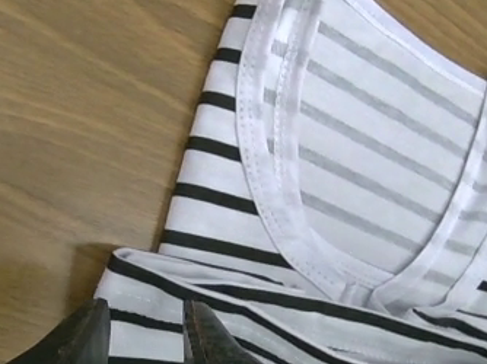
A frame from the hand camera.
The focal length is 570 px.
Horizontally in the frame, is the hand to the right or left of the striped fabric located at (x=359, y=219)?
left
Is the neckline to the left of the tool center point of the end effector? Yes or no?
no
If we drive the gripper forward 90 millimetres, do the fingertips stop short of the point where they'd be even with the neckline? Yes or no?
no
